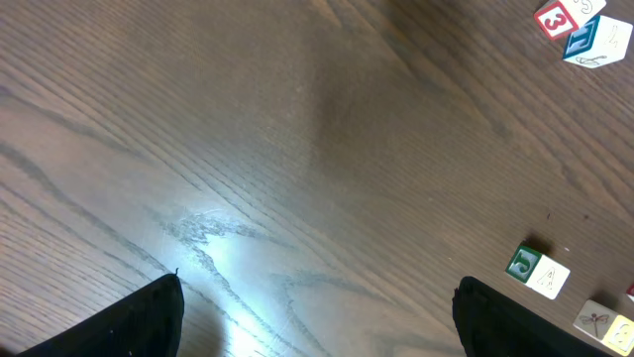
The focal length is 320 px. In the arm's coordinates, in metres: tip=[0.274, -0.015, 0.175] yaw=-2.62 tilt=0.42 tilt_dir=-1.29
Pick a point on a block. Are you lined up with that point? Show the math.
Block: pixel (597, 44)
Going straight down, the gripper lands at: (295, 206)
Gap right in the picture ≈ 0.242 m
Gap up in the picture ≈ 0.136 m
Picture right, in the arm's axes = (cos(yaw), sin(yaw)) = (cos(-2.62), sin(-2.62)) = (-0.867, -0.498)
Picture up, in the arm's axes = (-sin(yaw), cos(yaw)) = (0.498, -0.867)
Move = gap right × picture right + gap up × picture up = 0.242 × (-0.867, -0.498) + 0.136 × (0.498, -0.867) = (-0.142, -0.238) m
New position = tip + move = (0.274, -0.015) + (-0.142, -0.238) = (0.132, -0.253) m
Distance to move = √((-0.142)² + (-0.238)²) = 0.277 m
Lined up (within 0.02 m)? 0.277 ≥ 0.02, so no
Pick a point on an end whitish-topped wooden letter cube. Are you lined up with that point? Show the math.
End whitish-topped wooden letter cube: pixel (542, 274)
Going straight down, the gripper lands at: (295, 206)
Gap right in the picture ≈ 0.207 m
Gap up in the picture ≈ -0.055 m
Picture right, in the arm's axes = (cos(yaw), sin(yaw)) = (cos(-2.62), sin(-2.62)) = (-0.867, -0.498)
Picture up, in the arm's axes = (-sin(yaw), cos(yaw)) = (0.498, -0.867)
Move = gap right × picture right + gap up × picture up = 0.207 × (-0.867, -0.498) + (-0.055) × (0.498, -0.867) = (-0.207, -0.055) m
New position = tip + move = (0.274, -0.015) + (-0.207, -0.055) = (0.067, -0.070) m
Distance to move = √((-0.207)² + (-0.055)²) = 0.214 m
Lined up (within 0.02 m)? 0.214 ≥ 0.02, so no
